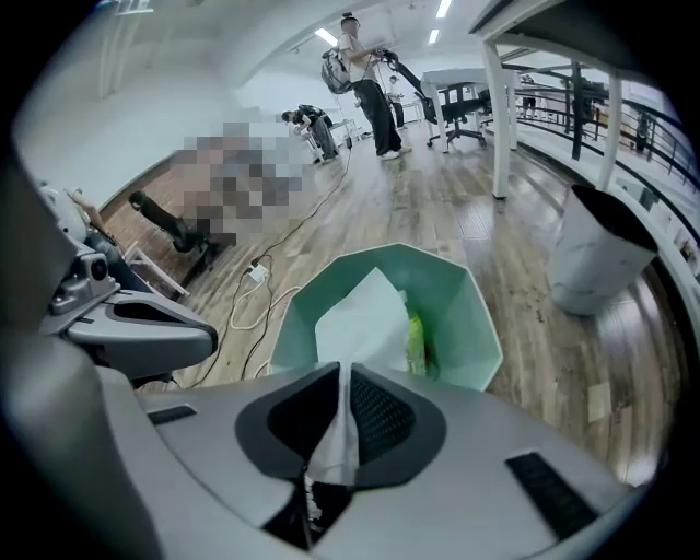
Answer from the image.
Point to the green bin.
473,318
